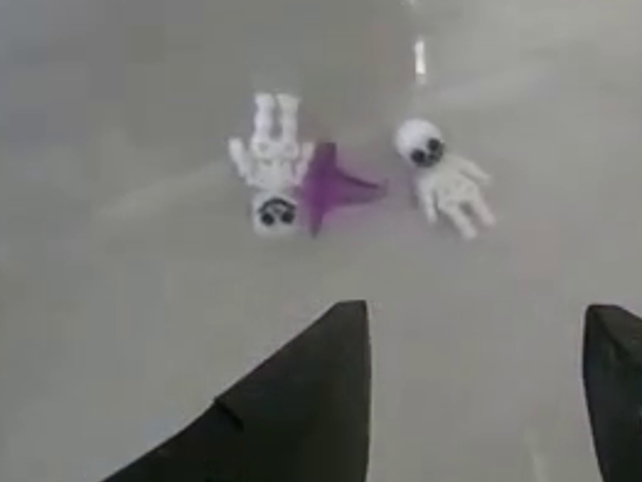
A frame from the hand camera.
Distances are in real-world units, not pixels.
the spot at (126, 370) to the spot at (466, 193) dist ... 10.0 cm.
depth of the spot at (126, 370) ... 21.6 cm.
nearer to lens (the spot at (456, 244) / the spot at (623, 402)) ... The spot at (623, 402).
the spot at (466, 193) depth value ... 20.8 cm.
